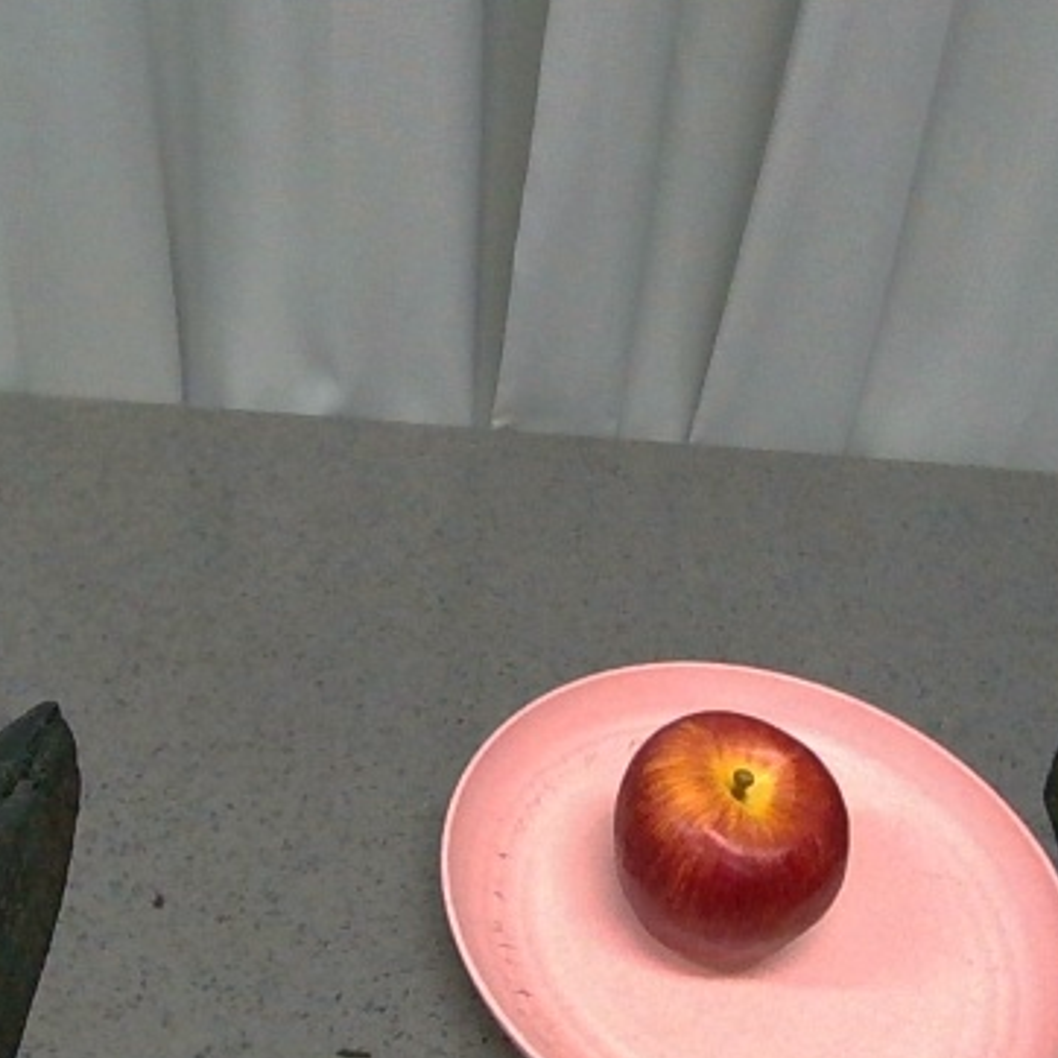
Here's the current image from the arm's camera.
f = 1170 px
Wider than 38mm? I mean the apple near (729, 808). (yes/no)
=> Yes.
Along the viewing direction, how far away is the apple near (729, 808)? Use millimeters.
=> Roughly 385mm.
